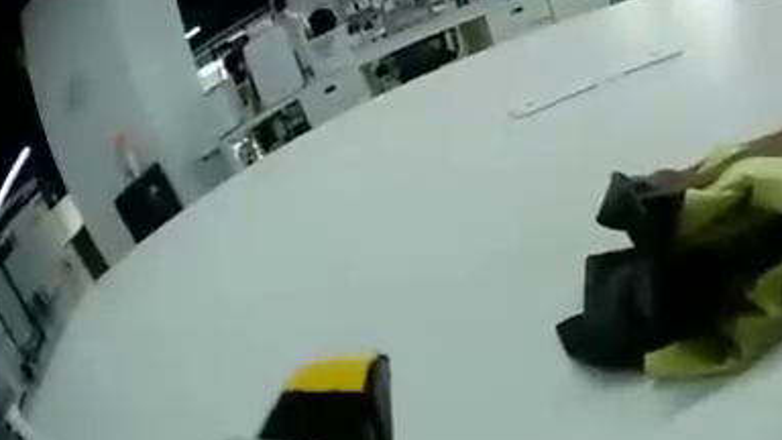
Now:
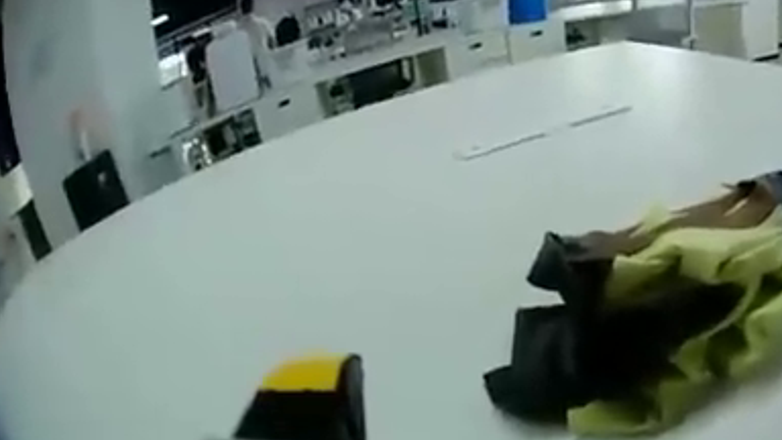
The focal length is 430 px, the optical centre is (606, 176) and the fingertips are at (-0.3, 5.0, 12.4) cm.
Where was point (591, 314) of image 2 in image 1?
[665, 253]
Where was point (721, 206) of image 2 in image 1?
out of view
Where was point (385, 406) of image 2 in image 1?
[450, 374]
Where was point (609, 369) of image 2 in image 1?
[686, 309]
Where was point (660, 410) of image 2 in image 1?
[739, 348]
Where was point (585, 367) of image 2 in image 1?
[662, 307]
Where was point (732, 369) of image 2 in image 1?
out of view
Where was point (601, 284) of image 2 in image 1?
[673, 220]
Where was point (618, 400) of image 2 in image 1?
[696, 340]
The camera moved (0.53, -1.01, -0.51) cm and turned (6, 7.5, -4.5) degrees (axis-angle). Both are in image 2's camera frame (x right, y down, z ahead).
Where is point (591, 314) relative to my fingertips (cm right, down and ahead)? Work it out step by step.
Same point in image 1: (665, 253)
Lens distortion: too large to triangulate
Depth by eye ≈ 20.2 cm
Right of the camera ≈ -0.8 cm
Down from the camera ≈ 6.7 cm
From the fingertips = (right, down, depth) - fingertips = (-0.8, 6.7, 20.2) - (-0.3, 5.0, 12.4) = (-0.5, 1.7, 7.8) cm
Is that point where the fingertips would close? no
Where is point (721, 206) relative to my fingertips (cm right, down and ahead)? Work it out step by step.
Same point in image 1: out of view, so can't triangulate
Depth by eye ≈ 28.5 cm
Right of the camera ≈ 7.8 cm
Down from the camera ≈ 2.0 cm
From the fingertips = (right, down, depth) - fingertips = (7.8, 2.0, 28.5) - (-0.3, 5.0, 12.4) = (8.1, -3.0, 16.1) cm
Is that point where the fingertips would close? no
